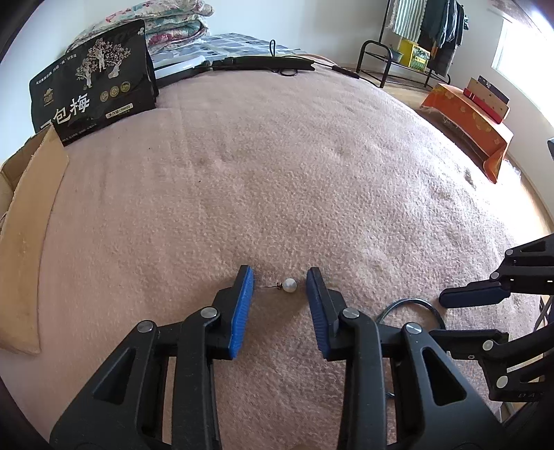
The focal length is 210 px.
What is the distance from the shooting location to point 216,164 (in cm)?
17.6

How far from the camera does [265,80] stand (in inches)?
12.51

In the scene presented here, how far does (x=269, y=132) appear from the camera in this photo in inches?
8.23

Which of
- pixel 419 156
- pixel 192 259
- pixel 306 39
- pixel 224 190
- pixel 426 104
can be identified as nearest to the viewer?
pixel 192 259

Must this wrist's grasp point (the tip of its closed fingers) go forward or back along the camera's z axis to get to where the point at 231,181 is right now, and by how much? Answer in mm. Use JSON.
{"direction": "forward", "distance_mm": 34}

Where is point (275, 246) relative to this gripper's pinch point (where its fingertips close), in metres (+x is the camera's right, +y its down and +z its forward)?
(-0.001, -0.017, 0.004)

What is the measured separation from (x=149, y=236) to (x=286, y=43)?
183.4 centimetres

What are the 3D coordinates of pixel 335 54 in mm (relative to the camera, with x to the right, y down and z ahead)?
(540, -1536, 1511)

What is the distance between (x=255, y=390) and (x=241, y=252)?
84 millimetres

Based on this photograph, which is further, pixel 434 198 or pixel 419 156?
pixel 419 156

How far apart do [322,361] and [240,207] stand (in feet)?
0.37

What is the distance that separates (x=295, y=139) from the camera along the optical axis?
205 millimetres

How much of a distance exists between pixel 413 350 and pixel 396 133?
276mm

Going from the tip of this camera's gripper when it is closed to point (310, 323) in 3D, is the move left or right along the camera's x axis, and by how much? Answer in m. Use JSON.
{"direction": "right", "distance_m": 0.019}

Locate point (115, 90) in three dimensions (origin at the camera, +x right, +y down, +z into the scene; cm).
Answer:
(-23.4, -18.5, 19.8)

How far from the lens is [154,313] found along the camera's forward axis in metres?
0.10

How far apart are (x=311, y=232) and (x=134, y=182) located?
15.8cm

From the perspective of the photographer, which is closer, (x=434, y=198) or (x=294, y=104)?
(x=434, y=198)

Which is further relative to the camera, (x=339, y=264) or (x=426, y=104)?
(x=426, y=104)

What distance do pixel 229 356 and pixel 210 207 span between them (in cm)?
10.7

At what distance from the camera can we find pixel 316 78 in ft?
1.14

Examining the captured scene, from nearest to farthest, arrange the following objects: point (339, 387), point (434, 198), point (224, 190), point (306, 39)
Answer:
1. point (339, 387)
2. point (224, 190)
3. point (434, 198)
4. point (306, 39)

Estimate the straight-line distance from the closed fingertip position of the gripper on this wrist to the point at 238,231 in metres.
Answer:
0.04

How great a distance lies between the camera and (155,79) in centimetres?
25.7

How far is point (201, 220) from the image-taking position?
5.56 inches

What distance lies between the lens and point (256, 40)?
2.525 feet

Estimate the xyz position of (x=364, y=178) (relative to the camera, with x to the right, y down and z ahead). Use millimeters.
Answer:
(78, -35, 179)
